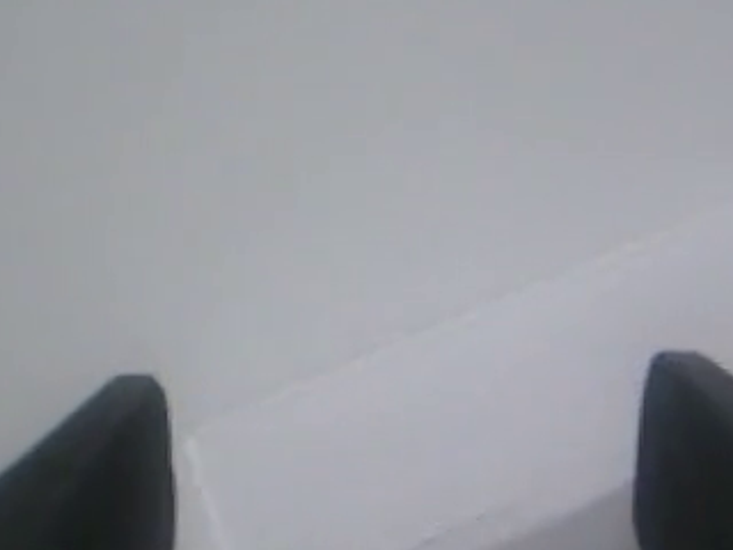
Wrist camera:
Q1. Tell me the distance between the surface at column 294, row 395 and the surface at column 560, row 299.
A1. 4.6 inches

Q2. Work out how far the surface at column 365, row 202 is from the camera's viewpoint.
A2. 19.6 inches

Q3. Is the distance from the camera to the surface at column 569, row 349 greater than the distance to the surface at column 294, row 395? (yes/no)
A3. no

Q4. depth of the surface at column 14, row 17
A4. 17.6 inches

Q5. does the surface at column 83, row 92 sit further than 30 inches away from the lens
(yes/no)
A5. no

